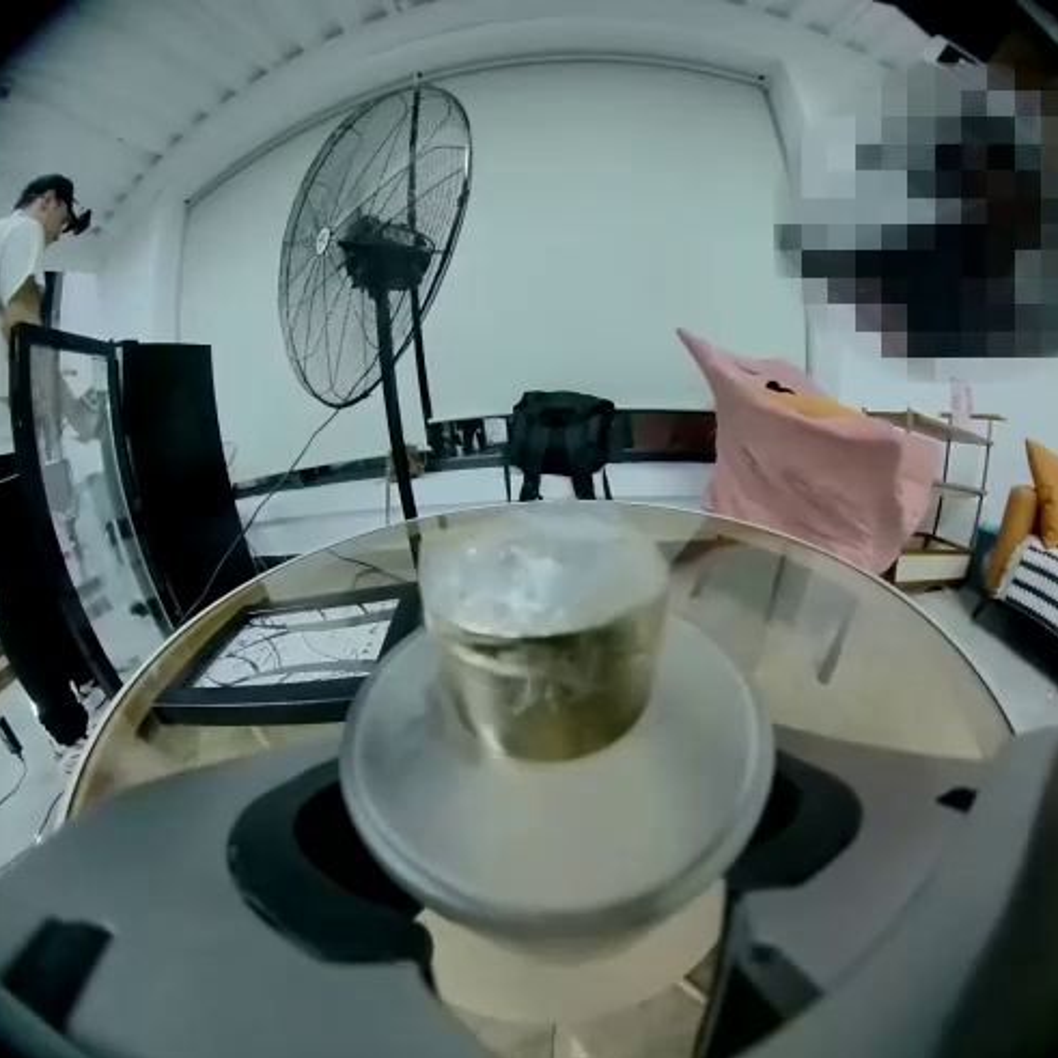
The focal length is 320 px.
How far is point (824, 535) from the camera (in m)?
0.644
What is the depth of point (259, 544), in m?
1.340
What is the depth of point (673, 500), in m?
1.269
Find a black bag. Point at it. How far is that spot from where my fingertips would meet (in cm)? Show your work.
Where the fingertips would meet: pixel (582, 703), depth ≈ 11.0 cm
Black bag: pixel (559, 432), depth ≈ 113.5 cm
Forward = object depth - fingertip depth = 113.5 - 11.0 = 102.5 cm
Right of the fingertips ≈ -1.3 cm
Down from the fingertips ≈ -49.5 cm
Straight-line distance = √(forward² + right² + down²) = √(102.5² + (-1.3)² + (-49.5)²) = 113.8 cm
